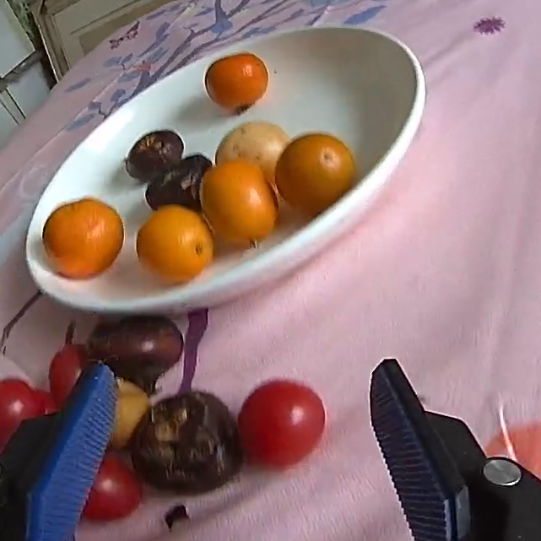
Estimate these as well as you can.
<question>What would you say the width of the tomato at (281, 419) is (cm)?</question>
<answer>2.8 cm</answer>
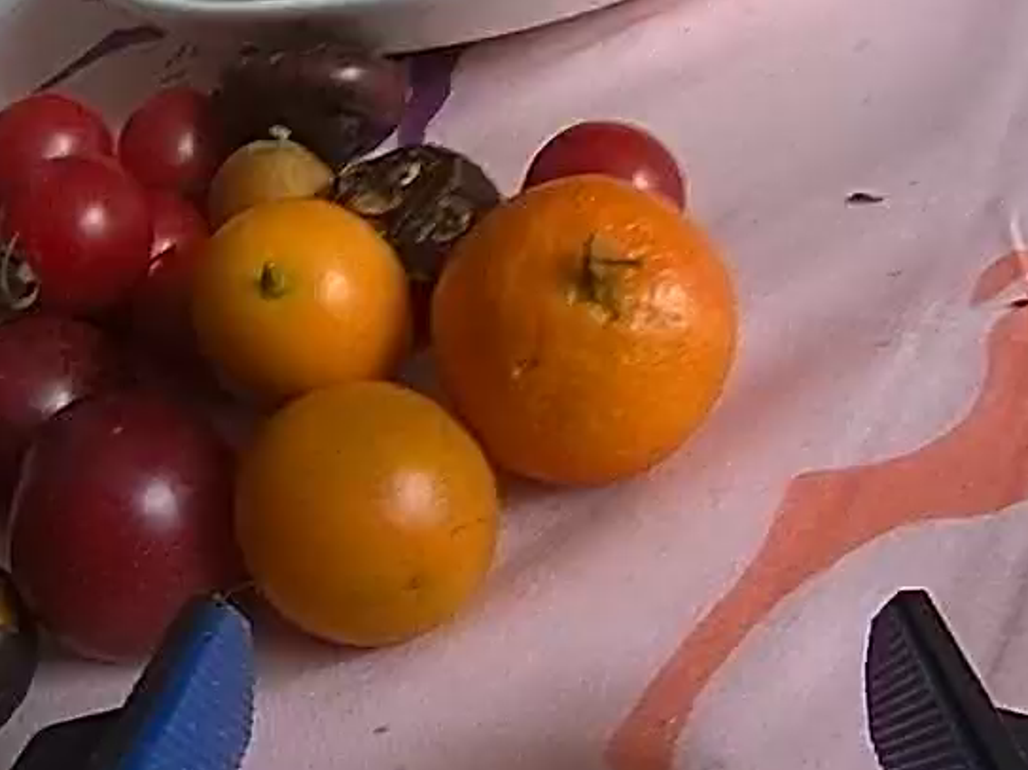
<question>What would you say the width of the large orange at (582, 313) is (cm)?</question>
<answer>4.4 cm</answer>
